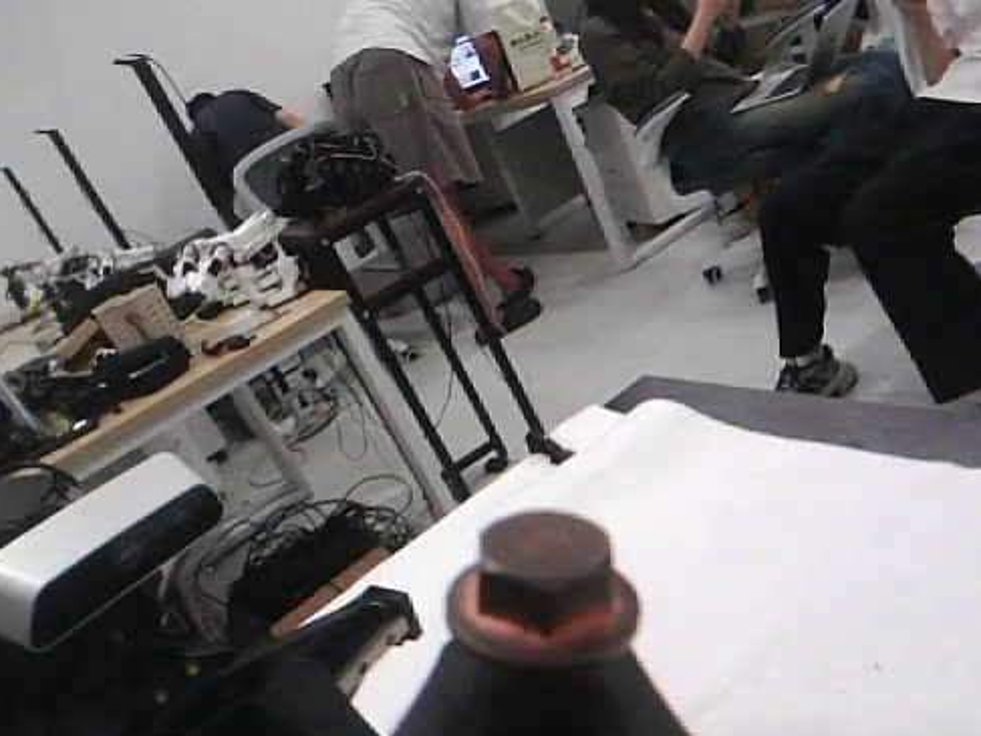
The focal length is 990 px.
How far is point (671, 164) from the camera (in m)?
2.743
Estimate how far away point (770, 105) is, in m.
2.294
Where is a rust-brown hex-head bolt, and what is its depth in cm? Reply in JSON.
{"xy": [546, 599], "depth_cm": 9.8}
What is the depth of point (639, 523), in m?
0.753
